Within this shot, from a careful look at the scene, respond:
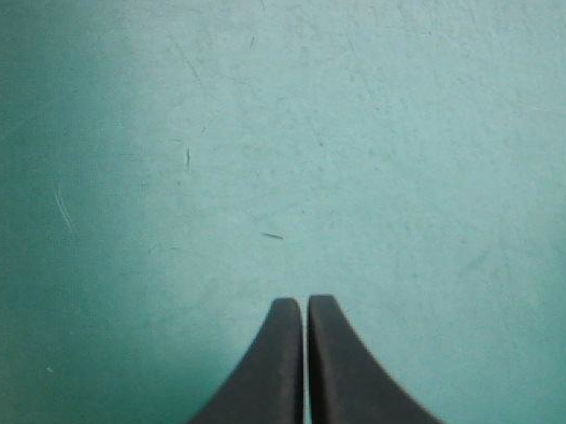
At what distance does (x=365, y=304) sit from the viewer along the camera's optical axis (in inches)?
9.19

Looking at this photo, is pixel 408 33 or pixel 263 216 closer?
pixel 263 216

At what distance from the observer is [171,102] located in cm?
23.9

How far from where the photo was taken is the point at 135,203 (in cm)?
22.4

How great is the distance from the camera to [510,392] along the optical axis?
0.236 m

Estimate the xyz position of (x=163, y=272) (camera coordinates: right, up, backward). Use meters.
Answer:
(-0.049, -0.025, -0.220)

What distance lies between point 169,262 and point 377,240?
92 millimetres

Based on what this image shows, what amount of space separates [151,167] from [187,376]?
8.7 cm

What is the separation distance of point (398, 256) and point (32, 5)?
7.78 inches

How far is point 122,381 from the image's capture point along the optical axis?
0.207m

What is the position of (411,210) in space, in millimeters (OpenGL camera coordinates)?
(61, 1, -249)

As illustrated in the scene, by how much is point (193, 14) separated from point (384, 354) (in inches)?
7.06

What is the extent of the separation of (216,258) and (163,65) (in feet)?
0.304

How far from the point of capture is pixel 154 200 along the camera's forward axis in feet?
0.743

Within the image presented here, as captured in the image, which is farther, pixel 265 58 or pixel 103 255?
pixel 265 58

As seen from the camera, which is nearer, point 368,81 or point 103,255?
point 103,255

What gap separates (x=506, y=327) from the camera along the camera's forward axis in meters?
0.244

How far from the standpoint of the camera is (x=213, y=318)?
0.719 ft

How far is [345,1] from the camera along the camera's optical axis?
0.273 m

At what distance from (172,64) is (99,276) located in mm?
100

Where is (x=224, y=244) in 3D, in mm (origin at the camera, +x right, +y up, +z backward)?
(-25, -14, -228)
